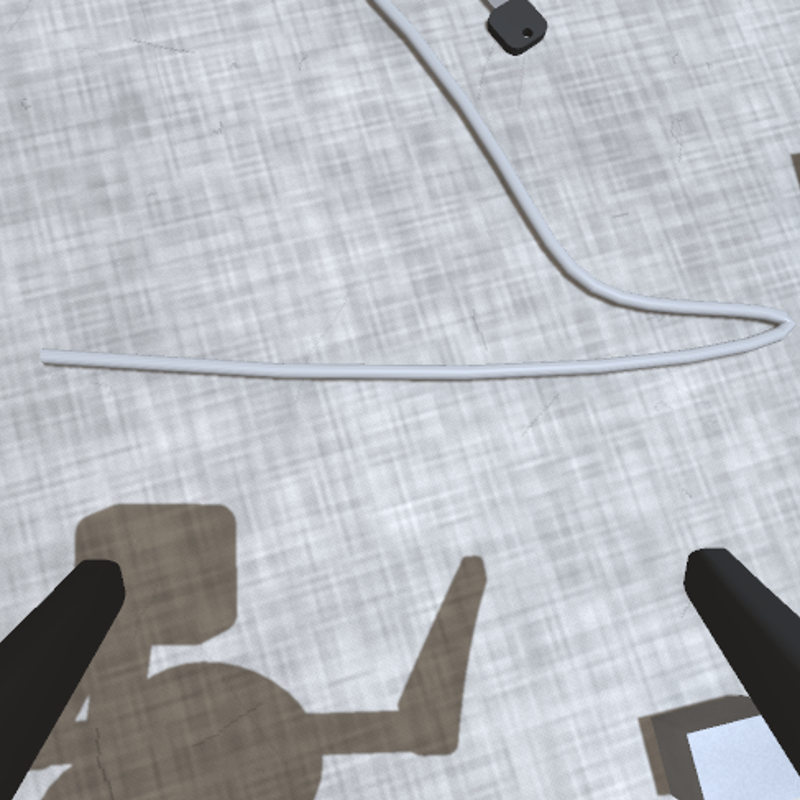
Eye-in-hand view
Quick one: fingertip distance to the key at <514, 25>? 22.5 centimeters
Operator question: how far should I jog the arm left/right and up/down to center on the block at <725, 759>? right by 8.9 centimeters; down by 8.6 centimeters
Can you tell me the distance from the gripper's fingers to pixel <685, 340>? 16.5 centimeters
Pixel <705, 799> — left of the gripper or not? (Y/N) N
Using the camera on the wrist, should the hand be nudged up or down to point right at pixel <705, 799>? down
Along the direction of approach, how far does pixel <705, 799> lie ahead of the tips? 3.4 centimeters
